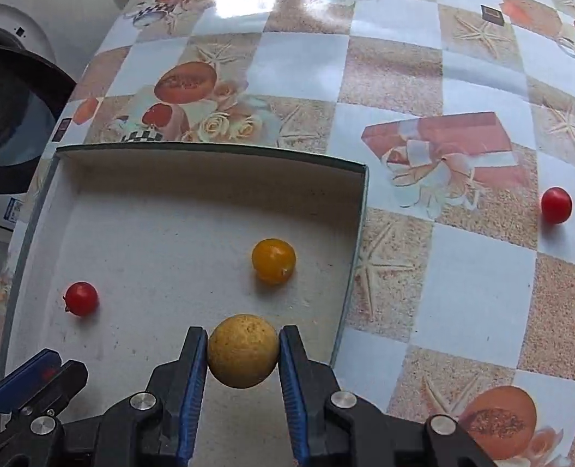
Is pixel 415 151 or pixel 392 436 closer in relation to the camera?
pixel 392 436

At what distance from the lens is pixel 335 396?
3.04 inches

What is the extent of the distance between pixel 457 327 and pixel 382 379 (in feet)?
0.151

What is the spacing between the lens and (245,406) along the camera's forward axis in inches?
6.10

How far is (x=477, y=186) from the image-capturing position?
6.51 inches

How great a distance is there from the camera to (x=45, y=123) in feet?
1.946

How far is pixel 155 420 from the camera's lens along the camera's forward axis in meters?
0.066

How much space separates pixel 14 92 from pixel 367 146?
934mm

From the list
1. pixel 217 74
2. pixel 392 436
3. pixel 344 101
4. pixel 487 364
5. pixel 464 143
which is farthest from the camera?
pixel 217 74

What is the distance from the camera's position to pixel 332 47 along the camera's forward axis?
20.9cm

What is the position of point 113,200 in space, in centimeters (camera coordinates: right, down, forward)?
(-11.8, -2.4, 20.7)

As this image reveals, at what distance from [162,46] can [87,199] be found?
0.150 m

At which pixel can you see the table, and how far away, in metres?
(440, 263), 0.160 metres

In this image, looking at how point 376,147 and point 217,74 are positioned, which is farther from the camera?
point 217,74

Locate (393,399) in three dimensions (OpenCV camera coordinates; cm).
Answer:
(5.5, 8.0, 14.6)

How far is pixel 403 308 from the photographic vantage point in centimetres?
15.8

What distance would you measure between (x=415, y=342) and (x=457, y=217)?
0.069 metres

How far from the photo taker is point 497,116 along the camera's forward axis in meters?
0.173
